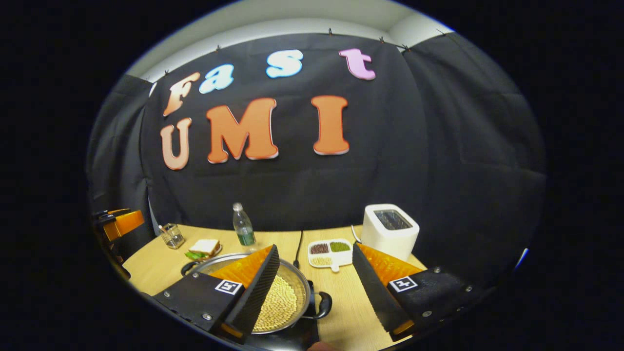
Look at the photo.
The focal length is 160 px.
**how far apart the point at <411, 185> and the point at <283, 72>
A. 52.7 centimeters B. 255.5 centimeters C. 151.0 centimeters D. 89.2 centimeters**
D

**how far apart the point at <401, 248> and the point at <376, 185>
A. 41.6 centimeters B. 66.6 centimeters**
A

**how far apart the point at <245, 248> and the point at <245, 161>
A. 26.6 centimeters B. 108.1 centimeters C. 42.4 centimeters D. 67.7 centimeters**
C

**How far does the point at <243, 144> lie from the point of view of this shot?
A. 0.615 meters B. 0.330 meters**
A

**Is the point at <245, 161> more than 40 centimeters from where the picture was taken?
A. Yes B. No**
A

